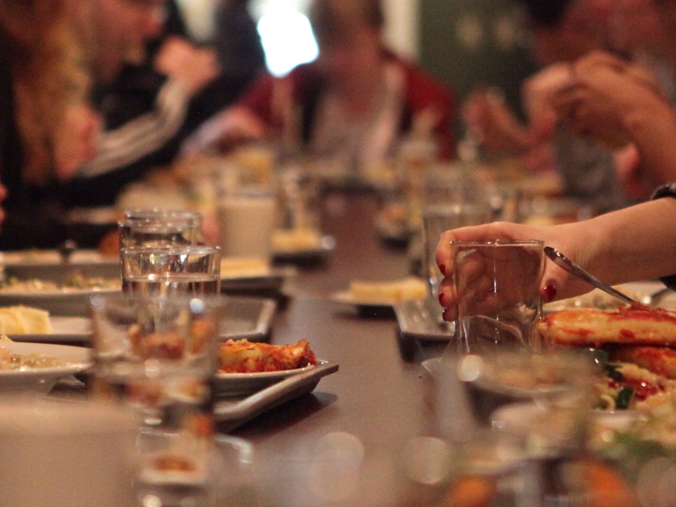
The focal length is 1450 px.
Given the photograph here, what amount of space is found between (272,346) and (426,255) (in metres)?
0.62

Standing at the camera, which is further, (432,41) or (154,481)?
(432,41)

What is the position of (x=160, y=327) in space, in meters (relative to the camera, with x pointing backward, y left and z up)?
(-1.01, 0.12, -0.05)

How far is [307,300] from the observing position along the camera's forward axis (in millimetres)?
2258

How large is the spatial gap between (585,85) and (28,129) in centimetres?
131

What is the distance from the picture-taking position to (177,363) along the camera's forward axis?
100 cm

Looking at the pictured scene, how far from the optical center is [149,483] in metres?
0.95

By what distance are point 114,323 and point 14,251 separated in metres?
1.71

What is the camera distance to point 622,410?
1.23m

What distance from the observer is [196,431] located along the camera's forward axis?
3.23ft

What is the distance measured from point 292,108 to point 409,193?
2.92m

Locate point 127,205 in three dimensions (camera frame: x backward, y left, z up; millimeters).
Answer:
(-3568, 521, 118)

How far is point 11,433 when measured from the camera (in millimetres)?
749

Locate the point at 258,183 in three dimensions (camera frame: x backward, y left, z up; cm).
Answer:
(-397, 22, 19)

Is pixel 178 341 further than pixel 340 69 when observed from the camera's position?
No

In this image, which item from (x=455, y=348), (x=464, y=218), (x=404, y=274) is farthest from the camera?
(x=404, y=274)

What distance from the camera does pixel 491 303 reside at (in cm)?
152

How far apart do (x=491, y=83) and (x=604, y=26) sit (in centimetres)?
370

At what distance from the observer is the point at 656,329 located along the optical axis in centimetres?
141

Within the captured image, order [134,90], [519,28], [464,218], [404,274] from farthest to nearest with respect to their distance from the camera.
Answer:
[519,28]
[134,90]
[404,274]
[464,218]

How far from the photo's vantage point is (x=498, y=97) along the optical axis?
6.71m

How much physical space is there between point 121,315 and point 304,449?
0.73 feet

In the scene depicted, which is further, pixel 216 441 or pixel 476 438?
pixel 216 441
